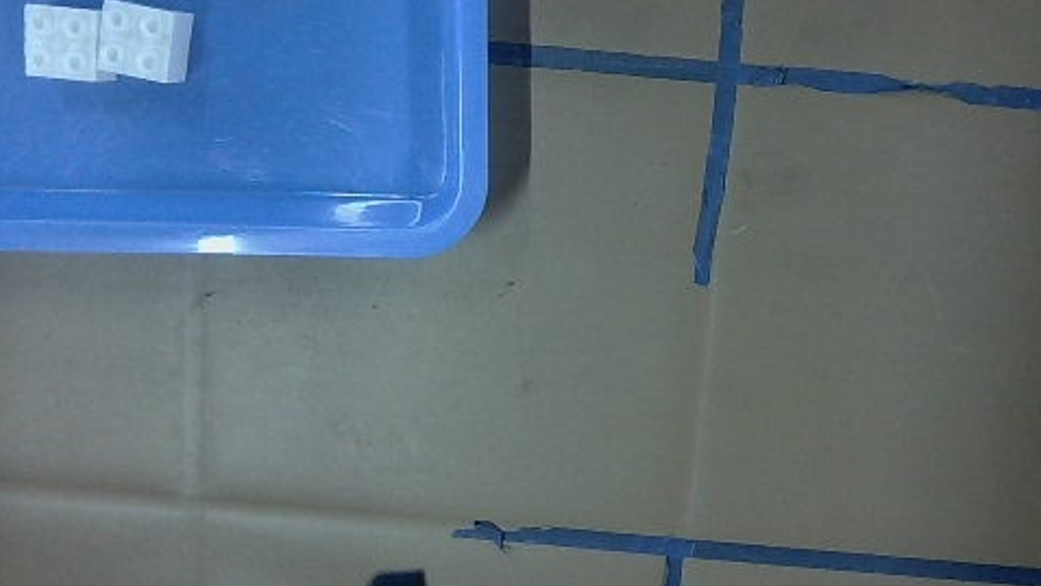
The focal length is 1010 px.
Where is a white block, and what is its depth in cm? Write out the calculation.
Location: (144, 40)
Endpoints: (137, 78), (150, 7)
Apparent span = sqrt((150 - 137)^2 + (78 - 7)^2) = 72 px
True span: about 3.2 cm
Distance = focal length * true span / apparent span = 1010 * 3.2 / 72 = 44.9 cm
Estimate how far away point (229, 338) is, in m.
0.496
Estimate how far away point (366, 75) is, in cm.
46.9
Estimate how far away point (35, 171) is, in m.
0.480
